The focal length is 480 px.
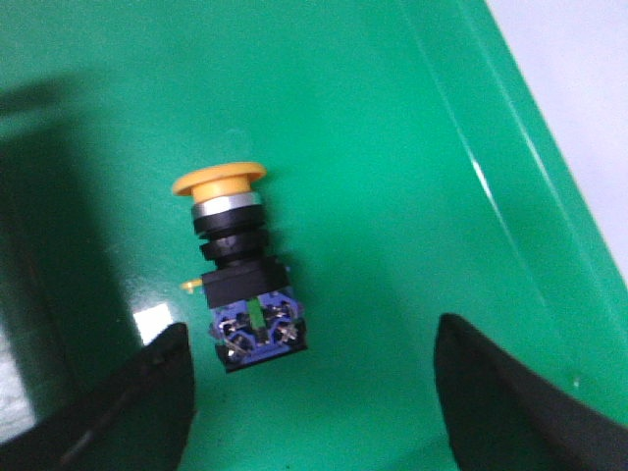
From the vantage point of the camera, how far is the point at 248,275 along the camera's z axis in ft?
0.638

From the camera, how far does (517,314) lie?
24.0 cm

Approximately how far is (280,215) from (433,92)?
4.13 inches

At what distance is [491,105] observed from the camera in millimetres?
230

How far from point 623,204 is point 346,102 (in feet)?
0.520

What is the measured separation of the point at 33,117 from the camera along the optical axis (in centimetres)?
21.0

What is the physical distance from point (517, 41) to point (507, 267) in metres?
0.125

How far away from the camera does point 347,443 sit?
21.5 centimetres

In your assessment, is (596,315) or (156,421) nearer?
(156,421)

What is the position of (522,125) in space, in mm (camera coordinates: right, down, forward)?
(96, -45, 221)

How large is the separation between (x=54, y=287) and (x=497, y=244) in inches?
8.04

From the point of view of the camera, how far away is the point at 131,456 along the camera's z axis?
78 millimetres

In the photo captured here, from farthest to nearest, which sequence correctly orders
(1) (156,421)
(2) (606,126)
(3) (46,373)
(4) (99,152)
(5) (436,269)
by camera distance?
(2) (606,126)
(5) (436,269)
(4) (99,152)
(3) (46,373)
(1) (156,421)

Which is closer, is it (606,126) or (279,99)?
(279,99)

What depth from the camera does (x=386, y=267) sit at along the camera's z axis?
0.233 meters

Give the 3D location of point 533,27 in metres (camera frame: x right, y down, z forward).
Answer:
(0.124, -0.109, 0.272)

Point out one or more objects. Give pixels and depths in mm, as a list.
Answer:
- green tray (392, 147): 246 mm
- button (240, 285): 193 mm

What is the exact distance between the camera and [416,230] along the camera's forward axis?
0.786 ft
